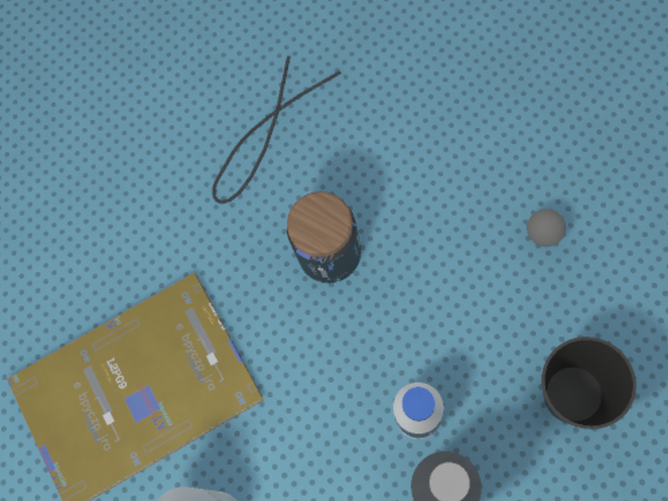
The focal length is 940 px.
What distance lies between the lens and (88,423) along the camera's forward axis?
96.9 cm

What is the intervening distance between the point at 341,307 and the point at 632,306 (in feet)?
0.98

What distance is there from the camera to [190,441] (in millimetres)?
970

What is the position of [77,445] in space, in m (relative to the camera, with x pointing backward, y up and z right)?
(-0.964, -0.201, -0.264)

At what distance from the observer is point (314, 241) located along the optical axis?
2.951ft

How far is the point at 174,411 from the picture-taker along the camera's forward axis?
3.166 ft

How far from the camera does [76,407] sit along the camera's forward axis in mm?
975

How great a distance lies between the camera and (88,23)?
111.8cm

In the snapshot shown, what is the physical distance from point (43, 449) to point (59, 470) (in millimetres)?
29

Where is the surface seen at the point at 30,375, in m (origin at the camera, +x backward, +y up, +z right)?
(-0.989, -0.132, -0.321)

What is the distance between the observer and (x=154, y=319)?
99.4 centimetres

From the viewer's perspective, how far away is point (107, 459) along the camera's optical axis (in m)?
0.96

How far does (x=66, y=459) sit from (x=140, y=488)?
0.08 metres

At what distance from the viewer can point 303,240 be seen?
0.90m

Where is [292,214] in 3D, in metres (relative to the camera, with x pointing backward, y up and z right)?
(-0.909, 0.034, -0.040)
